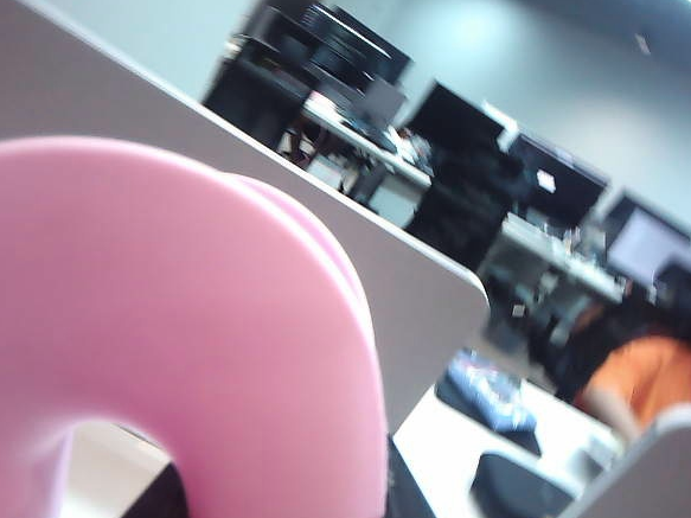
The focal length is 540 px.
**Given 30 cm, is the spot at [682, 448] nearer the camera than that?**
nope

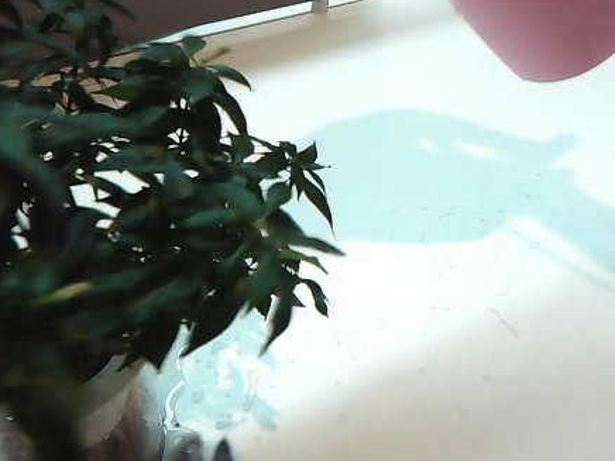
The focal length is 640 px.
**Given 27 cm, is the spot at [591, 192] nearer the camera than that?**
nope

